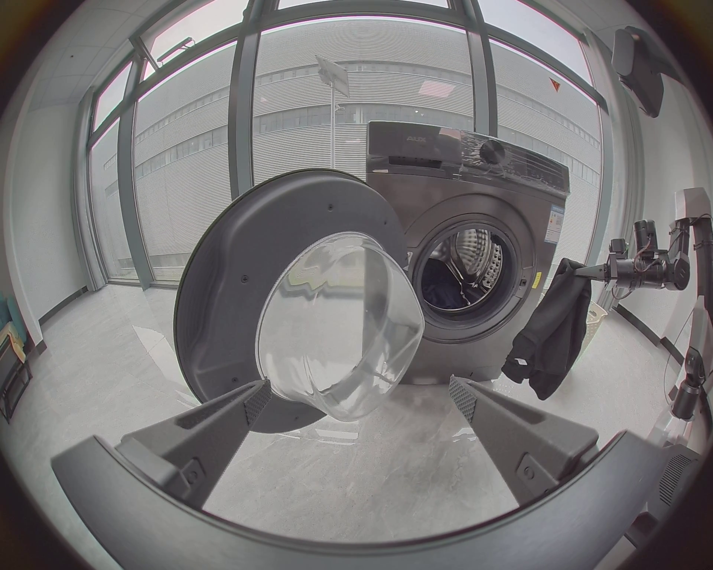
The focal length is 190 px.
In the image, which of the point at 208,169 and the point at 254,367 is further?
the point at 208,169

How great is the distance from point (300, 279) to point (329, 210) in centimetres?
9.0

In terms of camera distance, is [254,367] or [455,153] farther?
[455,153]

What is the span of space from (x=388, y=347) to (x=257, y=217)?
1.050 ft

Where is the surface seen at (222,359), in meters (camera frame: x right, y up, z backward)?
(-0.140, -0.077, -0.168)

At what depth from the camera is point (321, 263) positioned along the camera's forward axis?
0.241 meters

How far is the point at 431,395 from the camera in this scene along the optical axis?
0.647 meters

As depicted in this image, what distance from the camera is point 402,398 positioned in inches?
25.31

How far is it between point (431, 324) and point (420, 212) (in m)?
0.331

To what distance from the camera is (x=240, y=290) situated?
168 mm

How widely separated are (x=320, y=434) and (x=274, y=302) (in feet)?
1.827

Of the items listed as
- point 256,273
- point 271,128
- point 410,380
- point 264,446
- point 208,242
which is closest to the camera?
point 208,242

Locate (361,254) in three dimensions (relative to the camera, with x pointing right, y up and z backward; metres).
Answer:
(0.008, 0.046, -0.293)

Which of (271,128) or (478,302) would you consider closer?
(478,302)

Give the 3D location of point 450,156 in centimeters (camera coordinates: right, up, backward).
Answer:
(20.6, 28.2, -35.0)

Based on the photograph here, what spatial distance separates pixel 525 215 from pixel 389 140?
1.299ft

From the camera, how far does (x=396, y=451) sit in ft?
1.525

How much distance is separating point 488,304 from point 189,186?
186.0cm

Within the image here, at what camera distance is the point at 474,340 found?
0.570 m

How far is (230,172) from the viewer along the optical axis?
3.040 ft

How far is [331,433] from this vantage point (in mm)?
522

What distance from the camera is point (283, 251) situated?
0.639 ft

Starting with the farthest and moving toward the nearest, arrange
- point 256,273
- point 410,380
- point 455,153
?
point 410,380
point 455,153
point 256,273
